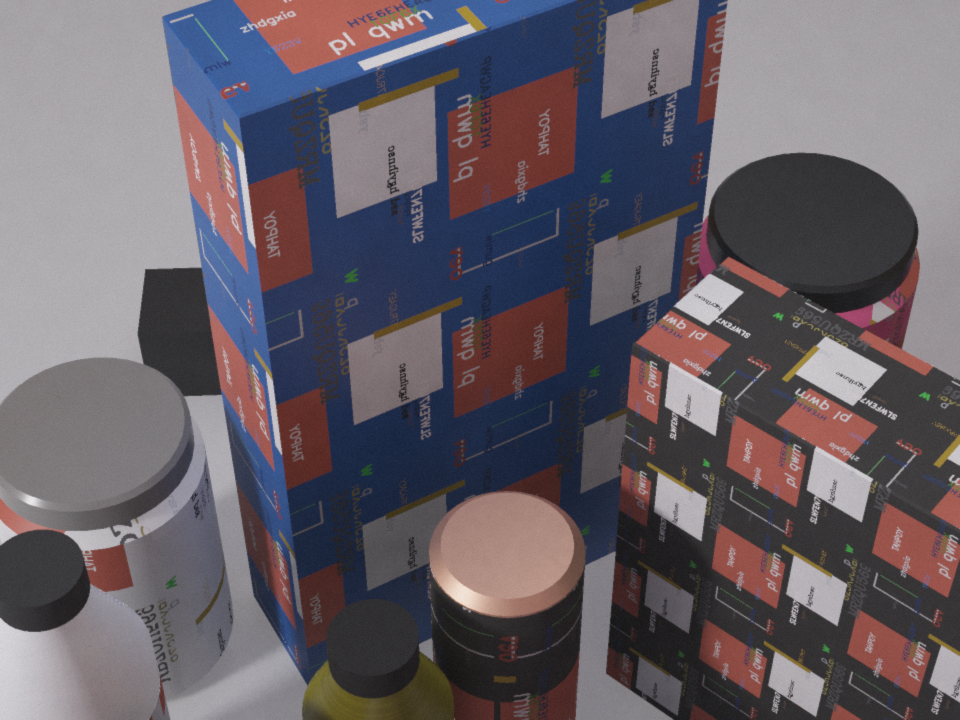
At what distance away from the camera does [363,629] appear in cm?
59.4

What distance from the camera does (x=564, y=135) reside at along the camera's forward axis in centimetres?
59.4

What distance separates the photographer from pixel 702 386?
1.930 feet

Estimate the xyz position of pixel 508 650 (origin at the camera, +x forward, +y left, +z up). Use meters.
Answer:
(0.616, -0.010, -0.098)

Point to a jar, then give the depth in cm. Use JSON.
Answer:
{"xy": [123, 499], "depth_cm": 64.1}

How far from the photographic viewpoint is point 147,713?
0.606 meters

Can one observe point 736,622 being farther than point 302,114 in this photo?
Yes

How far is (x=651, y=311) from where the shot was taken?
682mm

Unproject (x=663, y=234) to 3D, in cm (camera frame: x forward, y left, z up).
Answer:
(65.5, -6.6, 4.5)

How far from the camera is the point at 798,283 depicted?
2.275ft

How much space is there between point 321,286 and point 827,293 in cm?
21.3

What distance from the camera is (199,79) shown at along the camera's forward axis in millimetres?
541

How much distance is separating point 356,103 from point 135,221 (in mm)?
413

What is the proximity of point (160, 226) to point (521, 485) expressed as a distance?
30.0cm

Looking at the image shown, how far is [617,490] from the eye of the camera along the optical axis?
2.464 ft

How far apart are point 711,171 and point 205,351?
291 millimetres

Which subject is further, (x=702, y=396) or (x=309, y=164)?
(x=702, y=396)

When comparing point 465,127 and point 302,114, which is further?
point 465,127
